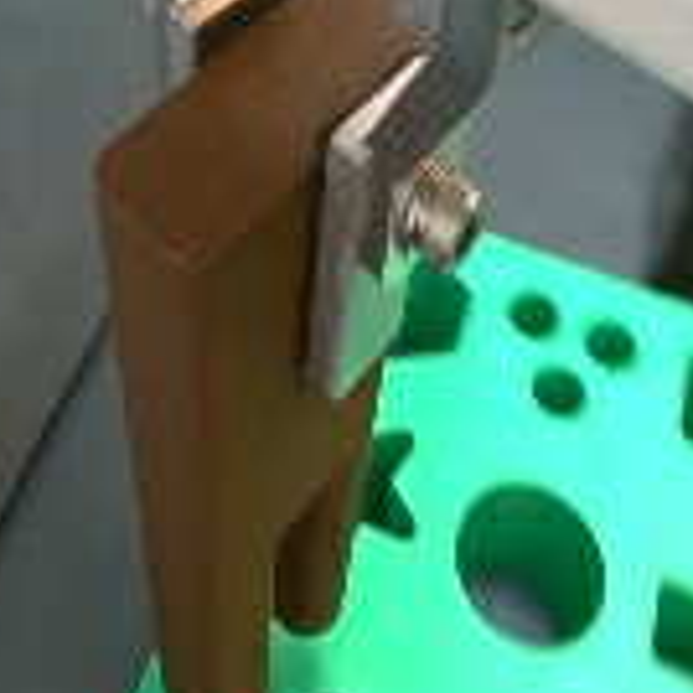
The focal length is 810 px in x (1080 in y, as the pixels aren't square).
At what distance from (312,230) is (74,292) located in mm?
290

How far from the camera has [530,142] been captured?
0.502 meters

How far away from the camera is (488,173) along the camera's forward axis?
48.7 centimetres

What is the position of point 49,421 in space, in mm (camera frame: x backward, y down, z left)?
(-371, 26, 141)

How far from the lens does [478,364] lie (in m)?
0.348

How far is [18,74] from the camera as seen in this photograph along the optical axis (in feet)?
1.262

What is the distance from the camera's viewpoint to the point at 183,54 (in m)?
0.135

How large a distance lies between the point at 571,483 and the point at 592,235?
0.173 metres

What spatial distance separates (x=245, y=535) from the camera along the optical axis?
0.163m

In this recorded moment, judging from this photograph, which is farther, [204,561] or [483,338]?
[483,338]

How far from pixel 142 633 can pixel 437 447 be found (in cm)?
13.5

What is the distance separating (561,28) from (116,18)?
291mm

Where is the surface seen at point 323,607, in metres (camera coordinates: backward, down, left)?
(-0.239, 0.059, 0.007)

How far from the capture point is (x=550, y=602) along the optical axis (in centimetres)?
34.4

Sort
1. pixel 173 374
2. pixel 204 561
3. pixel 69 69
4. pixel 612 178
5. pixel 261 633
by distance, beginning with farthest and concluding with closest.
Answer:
pixel 612 178
pixel 69 69
pixel 261 633
pixel 204 561
pixel 173 374

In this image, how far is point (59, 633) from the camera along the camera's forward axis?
0.324 meters

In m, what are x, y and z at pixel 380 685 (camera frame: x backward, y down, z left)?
(-0.274, 0.087, -0.011)

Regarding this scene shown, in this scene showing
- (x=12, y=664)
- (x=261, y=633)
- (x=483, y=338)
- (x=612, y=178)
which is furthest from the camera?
(x=612, y=178)

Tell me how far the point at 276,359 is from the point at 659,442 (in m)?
0.236

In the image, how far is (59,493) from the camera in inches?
14.13

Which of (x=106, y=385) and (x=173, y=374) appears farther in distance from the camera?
(x=106, y=385)

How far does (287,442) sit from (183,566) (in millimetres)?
30

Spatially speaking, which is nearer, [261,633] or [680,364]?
[261,633]
